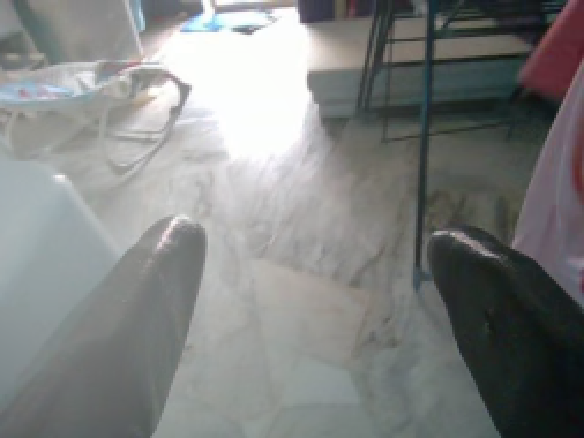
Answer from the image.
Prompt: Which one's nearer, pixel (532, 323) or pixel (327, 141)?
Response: That would be pixel (532, 323).

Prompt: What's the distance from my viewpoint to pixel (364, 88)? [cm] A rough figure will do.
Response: It's roughly 123 cm from the lens.

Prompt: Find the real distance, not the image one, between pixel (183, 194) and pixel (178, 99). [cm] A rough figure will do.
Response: About 58 cm.

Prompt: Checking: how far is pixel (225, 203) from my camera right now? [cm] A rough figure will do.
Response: Somewhere near 110 cm.

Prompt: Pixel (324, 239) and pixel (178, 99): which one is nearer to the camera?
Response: Going with pixel (324, 239).

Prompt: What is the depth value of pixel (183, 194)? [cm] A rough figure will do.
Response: Close to 114 cm.

